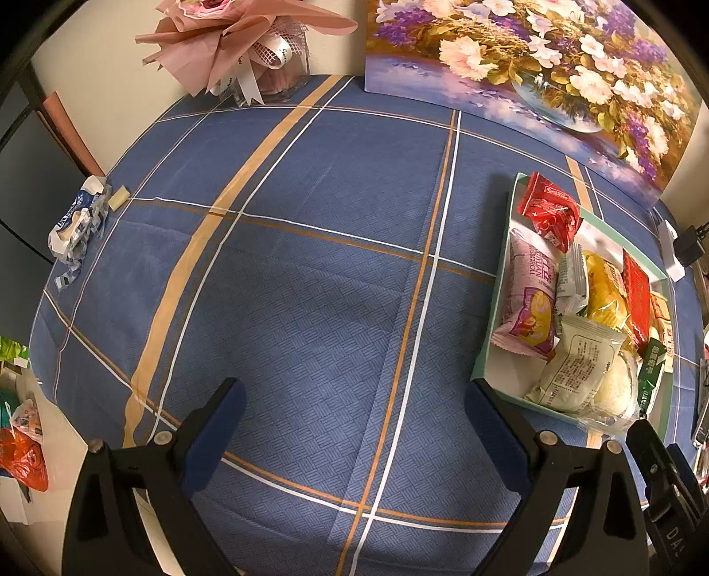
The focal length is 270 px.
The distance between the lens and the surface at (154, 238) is 259 millimetres.
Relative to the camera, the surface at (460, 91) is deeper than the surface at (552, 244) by 69 millimetres.
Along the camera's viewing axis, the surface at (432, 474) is 167 millimetres out.
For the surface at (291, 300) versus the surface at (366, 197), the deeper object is the surface at (366, 197).
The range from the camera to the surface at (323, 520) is 156 millimetres.
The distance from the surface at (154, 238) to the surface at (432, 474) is 375 millimetres.
